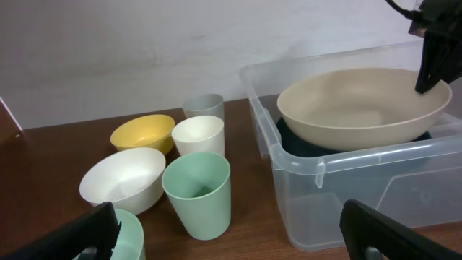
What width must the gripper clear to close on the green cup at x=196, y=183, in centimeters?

Approximately 6 centimeters.

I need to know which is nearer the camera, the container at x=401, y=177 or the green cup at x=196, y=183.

I'd say the container.

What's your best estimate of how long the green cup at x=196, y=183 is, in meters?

It's about 0.10 meters long.

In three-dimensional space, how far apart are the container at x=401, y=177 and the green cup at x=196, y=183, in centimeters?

Close to 22 centimeters.

